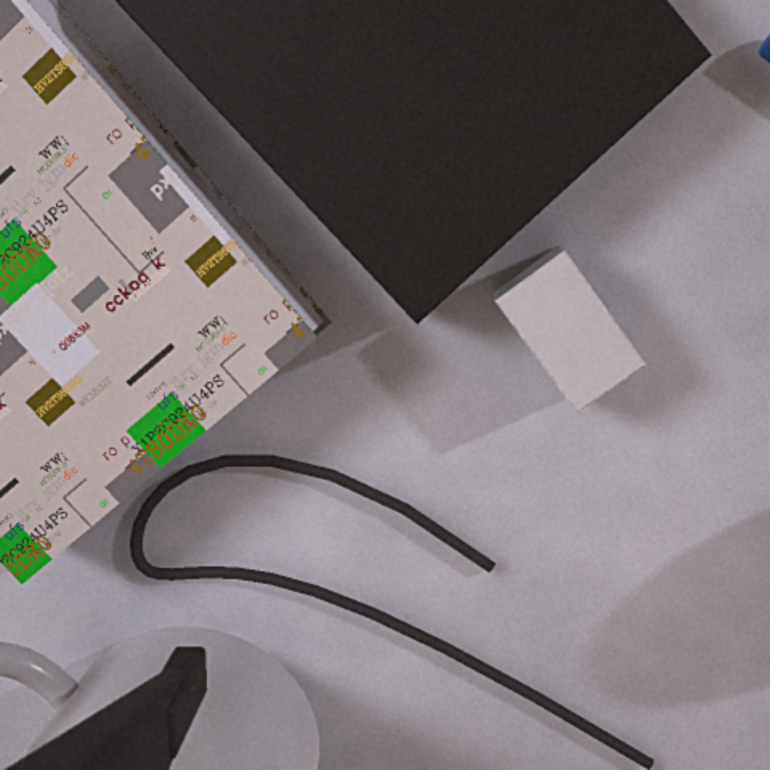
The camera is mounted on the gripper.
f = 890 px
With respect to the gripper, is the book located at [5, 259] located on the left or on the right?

Confirmed: left.

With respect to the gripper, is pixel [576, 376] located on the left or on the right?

Confirmed: right.

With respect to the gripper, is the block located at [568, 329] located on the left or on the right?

Confirmed: right.

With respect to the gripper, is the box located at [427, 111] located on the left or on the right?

Confirmed: left.

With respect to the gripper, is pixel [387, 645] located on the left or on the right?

Confirmed: left.

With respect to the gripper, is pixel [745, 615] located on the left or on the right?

Confirmed: right.

